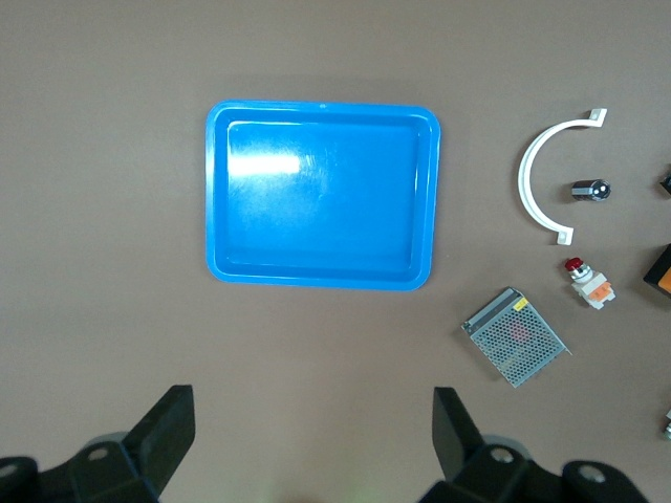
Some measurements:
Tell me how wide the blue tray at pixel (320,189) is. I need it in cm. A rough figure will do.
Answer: 34 centimetres.
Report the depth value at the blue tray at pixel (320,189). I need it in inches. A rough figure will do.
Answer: 24 inches.
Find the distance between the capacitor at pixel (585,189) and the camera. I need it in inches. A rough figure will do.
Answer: 22 inches.
